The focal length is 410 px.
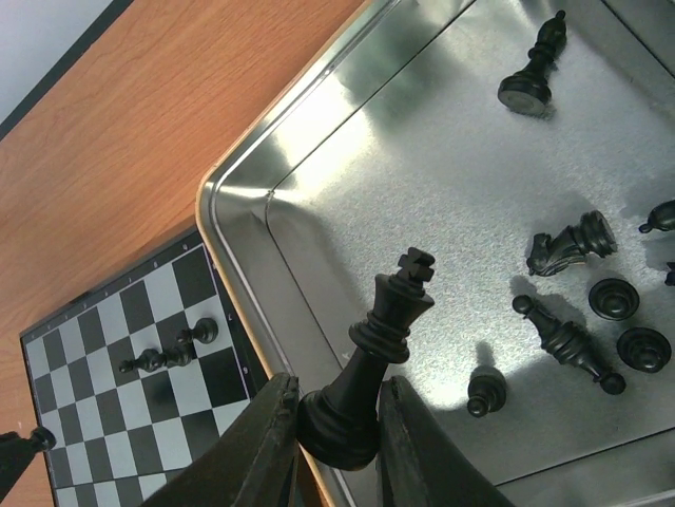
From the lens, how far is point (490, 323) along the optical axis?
0.181 metres

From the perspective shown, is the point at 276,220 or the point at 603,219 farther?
the point at 276,220

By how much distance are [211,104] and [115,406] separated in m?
0.228

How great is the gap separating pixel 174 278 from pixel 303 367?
0.120 m

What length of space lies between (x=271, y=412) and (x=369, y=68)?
15.8cm

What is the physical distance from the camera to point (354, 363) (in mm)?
84

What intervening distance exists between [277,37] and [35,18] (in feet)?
0.840

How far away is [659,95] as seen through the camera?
147 mm

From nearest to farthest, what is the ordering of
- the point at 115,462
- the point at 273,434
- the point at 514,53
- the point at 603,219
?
the point at 273,434 < the point at 603,219 < the point at 514,53 < the point at 115,462

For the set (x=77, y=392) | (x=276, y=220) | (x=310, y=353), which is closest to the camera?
(x=310, y=353)

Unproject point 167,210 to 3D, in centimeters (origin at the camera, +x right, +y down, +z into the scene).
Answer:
(-12.0, -2.9, 29.1)

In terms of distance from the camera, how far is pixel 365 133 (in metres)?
0.209

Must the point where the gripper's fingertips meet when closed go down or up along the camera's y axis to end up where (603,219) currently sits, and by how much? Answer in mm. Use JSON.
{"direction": "up", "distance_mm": 44}

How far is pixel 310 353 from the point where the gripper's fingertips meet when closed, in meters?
0.110

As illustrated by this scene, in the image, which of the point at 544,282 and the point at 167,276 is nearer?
the point at 544,282

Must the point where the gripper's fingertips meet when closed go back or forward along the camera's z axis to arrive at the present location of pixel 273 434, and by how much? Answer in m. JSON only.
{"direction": "back", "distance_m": 0.032}

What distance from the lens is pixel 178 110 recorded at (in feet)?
0.924

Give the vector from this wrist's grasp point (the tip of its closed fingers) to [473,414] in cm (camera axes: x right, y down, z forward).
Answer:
(5.4, 3.4, 7.2)

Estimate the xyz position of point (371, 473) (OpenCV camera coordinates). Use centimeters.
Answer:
(1.5, 9.9, 18.3)

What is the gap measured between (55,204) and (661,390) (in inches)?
17.54

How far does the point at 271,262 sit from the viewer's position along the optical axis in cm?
22.1

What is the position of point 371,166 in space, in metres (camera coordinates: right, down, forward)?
(0.017, -0.043, 0.208)

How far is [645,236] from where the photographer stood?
15.1cm

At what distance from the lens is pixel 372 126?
0.206m

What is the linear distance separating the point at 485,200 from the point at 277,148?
0.099m

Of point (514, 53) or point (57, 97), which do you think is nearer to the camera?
point (514, 53)

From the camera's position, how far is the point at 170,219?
0.289 m
